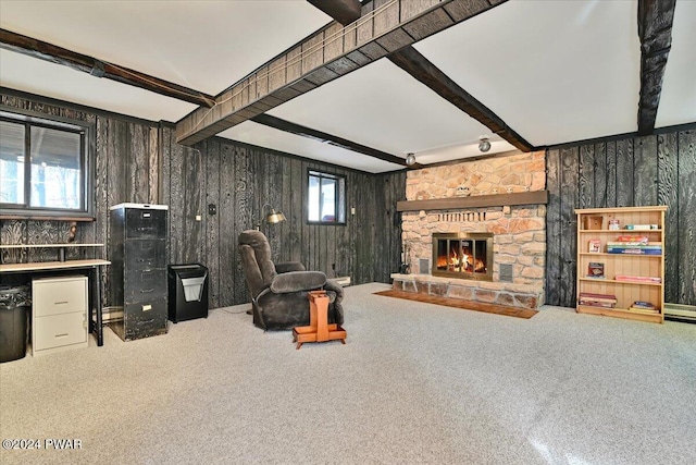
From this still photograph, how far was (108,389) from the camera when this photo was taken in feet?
7.24

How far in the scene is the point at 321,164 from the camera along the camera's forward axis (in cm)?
611

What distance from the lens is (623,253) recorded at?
4.18 m

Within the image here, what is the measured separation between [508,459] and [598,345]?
7.34ft

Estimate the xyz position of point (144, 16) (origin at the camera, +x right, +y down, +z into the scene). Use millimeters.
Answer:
(-1297, -1369, 2090)

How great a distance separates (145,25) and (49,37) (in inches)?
30.2

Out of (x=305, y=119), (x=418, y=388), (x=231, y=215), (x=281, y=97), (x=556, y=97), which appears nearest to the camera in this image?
(x=418, y=388)

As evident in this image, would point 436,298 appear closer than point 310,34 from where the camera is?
No

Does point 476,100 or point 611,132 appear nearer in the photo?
point 476,100

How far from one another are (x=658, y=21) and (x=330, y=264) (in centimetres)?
519

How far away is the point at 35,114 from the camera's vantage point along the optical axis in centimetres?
320

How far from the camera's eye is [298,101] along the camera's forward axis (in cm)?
342

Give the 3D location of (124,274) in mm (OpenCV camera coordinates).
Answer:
(-2198, 417, 3232)

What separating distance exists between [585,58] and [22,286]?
5008 mm

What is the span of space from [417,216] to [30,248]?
5.48 meters

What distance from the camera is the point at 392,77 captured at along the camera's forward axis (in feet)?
9.37

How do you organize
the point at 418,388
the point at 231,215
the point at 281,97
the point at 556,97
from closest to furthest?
the point at 418,388 < the point at 281,97 < the point at 556,97 < the point at 231,215

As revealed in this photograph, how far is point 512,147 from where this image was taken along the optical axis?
5.19m

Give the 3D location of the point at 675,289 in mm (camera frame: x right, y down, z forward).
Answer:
(4107, 708, 4117)

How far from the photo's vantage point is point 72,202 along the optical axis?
346 centimetres

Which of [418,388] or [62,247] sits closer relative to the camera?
[418,388]

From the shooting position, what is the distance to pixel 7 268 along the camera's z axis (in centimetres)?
274

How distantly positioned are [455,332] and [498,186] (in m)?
2.94
